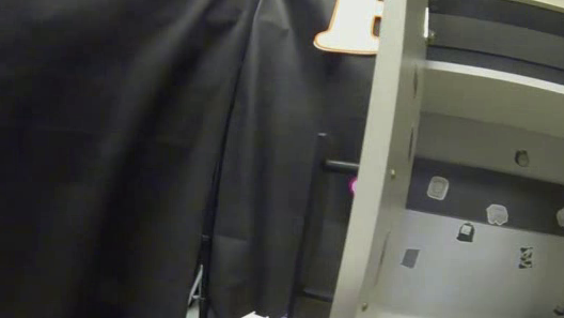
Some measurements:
<question>Depth to pixel 136,103, please. Answer in millimetres.</question>
<answer>About 554 mm</answer>
<question>Depth to pixel 515,107, please. Answer in millimetres.</question>
<answer>About 468 mm</answer>
<question>Depth to pixel 215,273, please. Answer in millimetres.</question>
<answer>About 771 mm</answer>
<question>Depth to pixel 143,111, please. Answer in millimetres.</question>
<answer>About 573 mm</answer>
<question>Depth to pixel 449,104, please. Answer in millimetres.</question>
<answer>About 555 mm</answer>
<question>Depth to pixel 290,131, please. Answer in millimetres.</question>
<answer>About 805 mm</answer>
